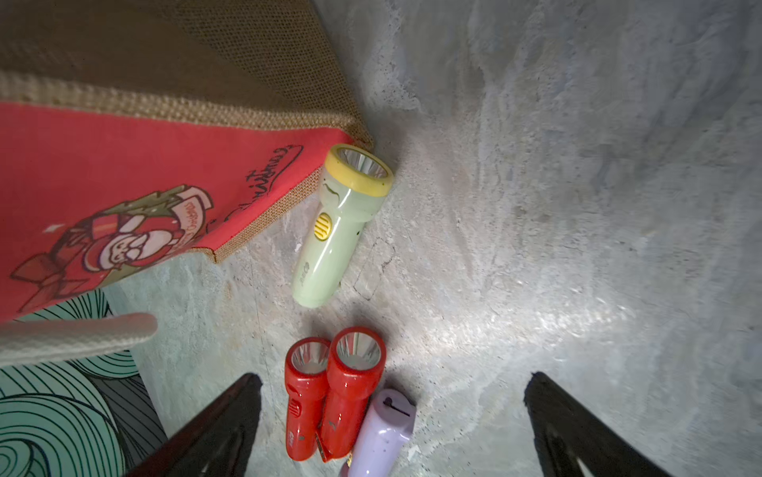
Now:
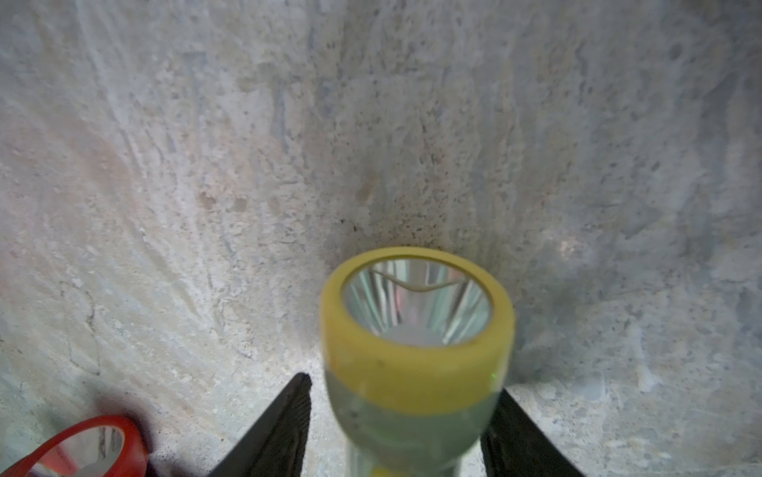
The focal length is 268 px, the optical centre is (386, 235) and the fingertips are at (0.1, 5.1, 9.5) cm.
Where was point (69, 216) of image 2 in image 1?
[409, 201]
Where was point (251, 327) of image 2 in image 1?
[511, 295]
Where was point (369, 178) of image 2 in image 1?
[656, 221]
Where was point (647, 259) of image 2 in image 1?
out of view
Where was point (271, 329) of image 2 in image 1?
[527, 300]
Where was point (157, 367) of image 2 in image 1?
[418, 305]
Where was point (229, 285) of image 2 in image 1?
[508, 264]
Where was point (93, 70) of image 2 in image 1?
[477, 129]
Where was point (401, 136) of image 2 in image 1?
[694, 201]
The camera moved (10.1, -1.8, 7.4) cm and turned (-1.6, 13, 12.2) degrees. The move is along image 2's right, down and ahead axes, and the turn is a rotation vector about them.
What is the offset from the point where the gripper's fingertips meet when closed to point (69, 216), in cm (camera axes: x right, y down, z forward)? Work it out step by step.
Same point in image 1: (409, 201)
Lens distortion: small
With the camera's turn undone = (409, 201) rotated by (1.6, -13, -12.2) degrees = (340, 195)
Parallax in x = 340 - 69 = 271 px
Pixels from centre = 340 - 386 = -46 px
Depth = (focal length * move right - pixels from centre * move ahead) / parallax = (268 * 10.1 - (-46) * 7.4) / 271 = (2706.8 - (-340.4)) / 271 = 3047.2 / 271 = 11.2 cm
Right of the camera = (x - centre x) * depth / focal length = (69 - 386) * 11.2 / 268 = -13.2 cm
Down from the camera = (y - centre y) * depth / focal length = (216 - 235) * 11.2 / 268 = -0.8 cm
From the fingertips = (right, down, depth) - fingertips = (-13.2, -0.8, 11.2) - (0.1, 5.1, 9.5) = (-13.3, -5.9, 1.7) cm
Between the fingers? no
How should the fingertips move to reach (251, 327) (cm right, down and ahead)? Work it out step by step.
Same point in image 1: (511, 295)
Lens distortion: small
With the camera's turn undone = (511, 295) rotated by (1.6, -13, -12.2) degrees = (451, 264)
Parallax in x = 451 - 251 = 200 px
Pixels from centre = 451 - 386 = 65 px
Depth = (focal length * move right - pixels from centre * move ahead) / parallax = (268 * 10.1 - 65 * 7.4) / 200 = (2706.8 - 481) / 200 = 2225.8 / 200 = 11.1 cm
Right of the camera: about -5.6 cm
Down from the camera: about 3.6 cm
From the fingertips = (right, down, depth) - fingertips = (-5.6, 3.6, 11.1) - (0.1, 5.1, 9.5) = (-5.7, -1.5, 1.6) cm
Between the fingers? no
